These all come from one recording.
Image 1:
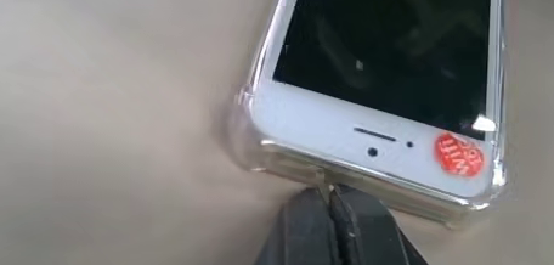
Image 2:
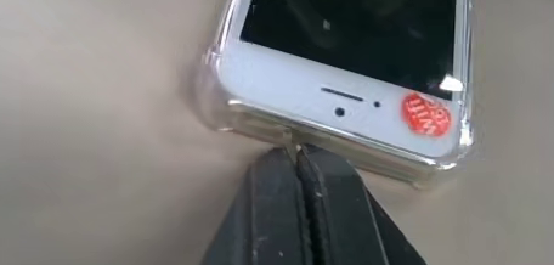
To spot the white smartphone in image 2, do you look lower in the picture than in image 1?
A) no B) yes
A)
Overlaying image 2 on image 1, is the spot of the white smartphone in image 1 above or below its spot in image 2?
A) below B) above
A)
